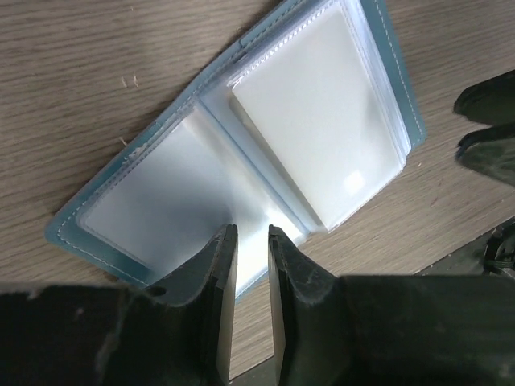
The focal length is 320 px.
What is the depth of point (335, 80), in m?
0.128
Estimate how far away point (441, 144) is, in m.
0.203
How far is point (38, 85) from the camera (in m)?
0.099
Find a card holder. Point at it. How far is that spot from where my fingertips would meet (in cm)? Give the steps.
Where the fingertips would meet: at (251, 233), depth ≈ 14.9 cm
Card holder: at (299, 124), depth ≈ 13.0 cm
Forward = object depth - fingertip depth = 13.0 - 14.9 = -1.9 cm
Right of the fingertips ≈ 2.0 cm
Down from the fingertips ≈ -4.7 cm
Total distance = sqrt(forward^2 + right^2 + down^2) = sqrt((-1.9)^2 + 2.0^2 + (-4.7)^2) = 5.4 cm
